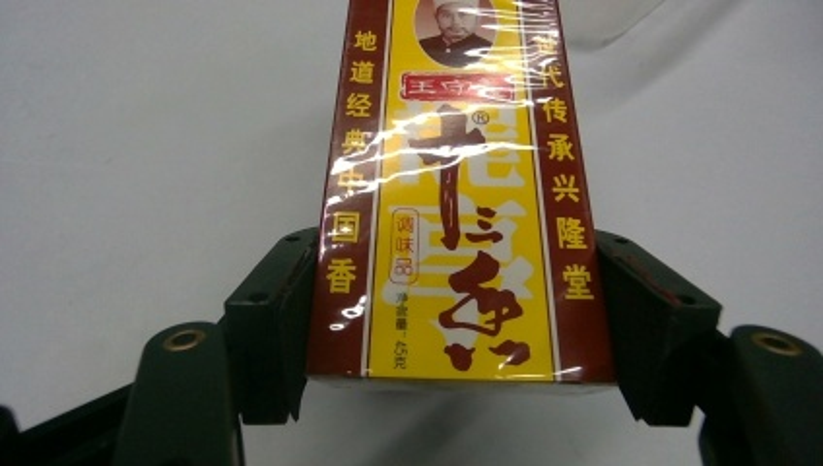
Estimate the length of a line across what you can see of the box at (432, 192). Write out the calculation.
Physical size ≈ 5.3 cm
Endpoints: (327, 192), (585, 192)
Size in pixels = 585 - 327 = 258 px
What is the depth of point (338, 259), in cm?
8.1
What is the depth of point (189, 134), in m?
0.182
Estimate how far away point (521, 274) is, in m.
0.079
